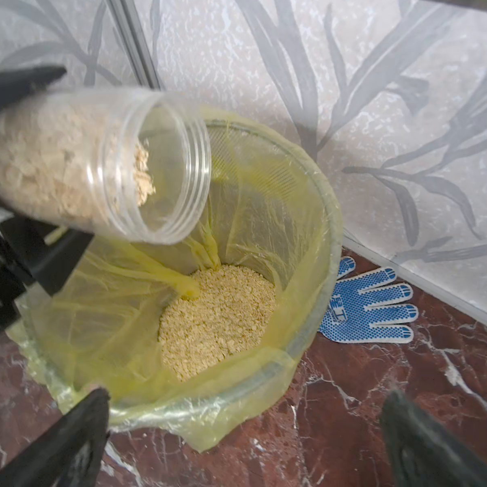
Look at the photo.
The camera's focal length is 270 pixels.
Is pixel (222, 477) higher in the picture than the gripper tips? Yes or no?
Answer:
No.
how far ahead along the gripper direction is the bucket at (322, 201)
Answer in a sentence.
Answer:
The forward distance from the fingertips along the approach axis to the bucket at (322, 201) is 16.1 centimeters.
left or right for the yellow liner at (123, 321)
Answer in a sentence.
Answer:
Relative to the gripper, the yellow liner at (123, 321) is on the left.
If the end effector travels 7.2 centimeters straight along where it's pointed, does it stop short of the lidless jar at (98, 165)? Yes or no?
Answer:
no
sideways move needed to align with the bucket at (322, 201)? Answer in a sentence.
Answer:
Taken left-right from the claw, the bucket at (322, 201) is located 6.5 centimeters to the right.
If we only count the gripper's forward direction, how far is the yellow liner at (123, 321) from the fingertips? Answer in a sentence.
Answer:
The axial distance from the jaws to the yellow liner at (123, 321) is 18.4 centimeters.
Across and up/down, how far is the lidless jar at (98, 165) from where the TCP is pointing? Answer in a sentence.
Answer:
The sideways and vertical offset from the gripper's axis to the lidless jar at (98, 165) is 5.7 centimeters to the left and 6.6 centimeters up.
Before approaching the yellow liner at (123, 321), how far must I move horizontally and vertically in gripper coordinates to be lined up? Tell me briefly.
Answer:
Move 14.1 centimeters to the left and 12.8 centimeters down.
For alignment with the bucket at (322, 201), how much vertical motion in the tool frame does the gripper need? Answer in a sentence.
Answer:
The TCP, moving up or down in the tool frame to center on the bucket at (322, 201), needs to go 1.5 centimeters up.
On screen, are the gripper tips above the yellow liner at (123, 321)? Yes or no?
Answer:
No.
